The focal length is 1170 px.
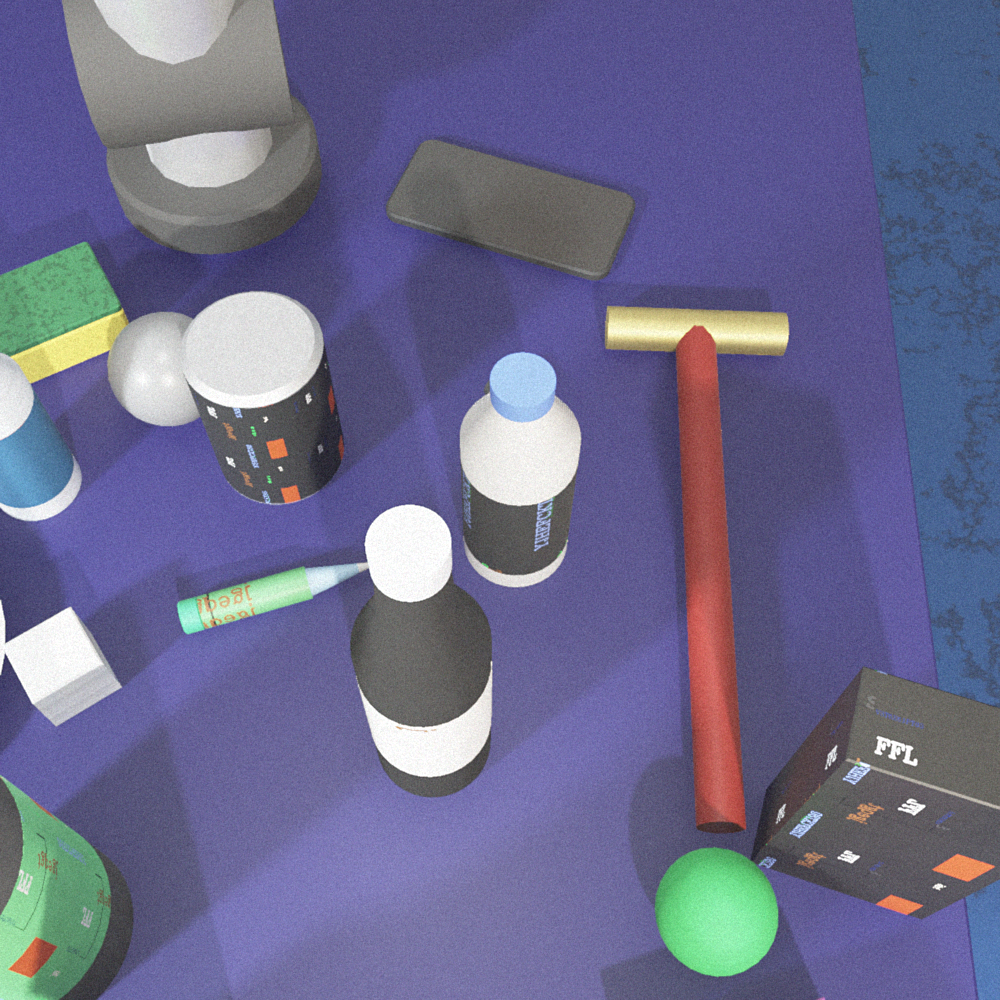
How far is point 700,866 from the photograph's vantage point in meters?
0.54

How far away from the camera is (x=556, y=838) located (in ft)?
1.94

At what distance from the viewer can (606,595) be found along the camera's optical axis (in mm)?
655

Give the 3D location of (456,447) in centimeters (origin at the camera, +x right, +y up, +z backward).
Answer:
(-2.6, 3.2, -70.1)

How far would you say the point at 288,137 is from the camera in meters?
0.78

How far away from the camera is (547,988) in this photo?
556 millimetres

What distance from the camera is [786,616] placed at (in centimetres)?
65.0

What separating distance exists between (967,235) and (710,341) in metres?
1.35

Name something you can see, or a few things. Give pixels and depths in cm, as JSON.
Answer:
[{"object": "ball", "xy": [716, 911], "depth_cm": 52.0}, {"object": "box", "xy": [890, 798], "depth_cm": 44.7}]

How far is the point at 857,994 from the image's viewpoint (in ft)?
1.82

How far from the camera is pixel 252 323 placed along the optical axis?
608 mm

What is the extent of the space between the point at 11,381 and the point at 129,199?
20.6cm

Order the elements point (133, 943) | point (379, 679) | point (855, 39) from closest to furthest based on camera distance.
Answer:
point (379, 679) < point (133, 943) < point (855, 39)

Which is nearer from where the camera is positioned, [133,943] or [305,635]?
[133,943]

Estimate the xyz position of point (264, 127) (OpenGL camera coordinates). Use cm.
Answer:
(-14.7, 23.2, -72.7)

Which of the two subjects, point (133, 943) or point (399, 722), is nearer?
point (399, 722)

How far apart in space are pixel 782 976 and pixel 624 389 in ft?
1.13

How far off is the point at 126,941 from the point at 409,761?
0.16 meters
